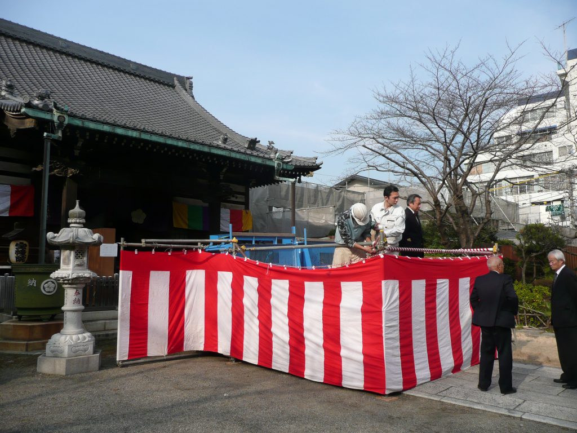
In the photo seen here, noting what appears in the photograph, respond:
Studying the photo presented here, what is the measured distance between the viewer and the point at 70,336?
5820 mm

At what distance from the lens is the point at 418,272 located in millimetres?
5172

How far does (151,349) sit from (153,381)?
3.52 feet

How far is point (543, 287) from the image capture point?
28.0 feet

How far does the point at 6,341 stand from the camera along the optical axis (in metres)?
7.26

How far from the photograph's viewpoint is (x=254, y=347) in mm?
6016

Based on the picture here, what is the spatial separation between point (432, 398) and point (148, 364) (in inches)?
157

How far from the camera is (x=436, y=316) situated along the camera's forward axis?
5406mm

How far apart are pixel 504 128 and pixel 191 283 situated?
24.9 feet

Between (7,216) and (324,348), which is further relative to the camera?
(7,216)

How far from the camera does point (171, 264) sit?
6.70 meters

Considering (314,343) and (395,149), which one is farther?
(395,149)

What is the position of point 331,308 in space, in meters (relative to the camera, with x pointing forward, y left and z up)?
(5.13, -0.51, -1.10)

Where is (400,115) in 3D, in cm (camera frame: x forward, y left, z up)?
(1055, -276, 248)

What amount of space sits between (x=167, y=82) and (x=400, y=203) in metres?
13.0

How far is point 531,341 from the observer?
6.83 m

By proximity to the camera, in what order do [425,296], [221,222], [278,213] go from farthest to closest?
[278,213]
[221,222]
[425,296]

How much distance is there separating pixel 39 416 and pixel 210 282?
3.00 metres

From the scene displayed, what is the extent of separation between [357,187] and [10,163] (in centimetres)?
2036

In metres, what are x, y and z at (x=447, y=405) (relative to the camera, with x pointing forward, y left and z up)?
(4.37, -1.62, -1.92)

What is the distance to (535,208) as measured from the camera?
3161cm

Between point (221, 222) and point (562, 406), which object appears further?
point (221, 222)

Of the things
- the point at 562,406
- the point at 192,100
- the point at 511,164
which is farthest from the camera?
the point at 192,100
